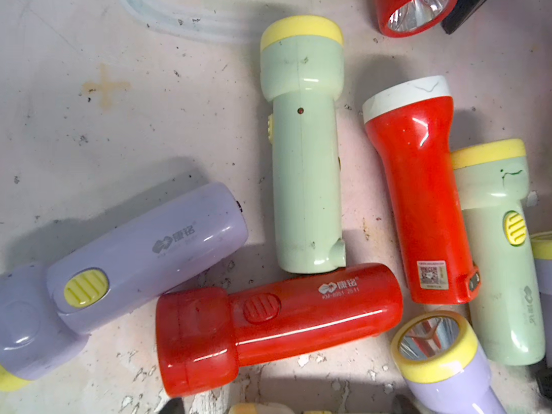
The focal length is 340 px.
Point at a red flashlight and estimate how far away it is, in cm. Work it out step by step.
Position in the image: (218, 331)
Edge pixels: (157, 348), (402, 302)
Size in the image = sqrt((402 - 157)^2 + (348 - 302)^2) = 249 px
Physical size: about 11.9 cm
Distance from the camera = focal length * physical size / size in the image = 340 * 11.9 / 249 = 16.2 cm
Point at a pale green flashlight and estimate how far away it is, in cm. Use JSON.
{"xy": [303, 63], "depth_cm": 16.8}
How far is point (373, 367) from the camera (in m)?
0.210
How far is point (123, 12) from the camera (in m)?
0.194
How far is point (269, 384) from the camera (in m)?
0.196
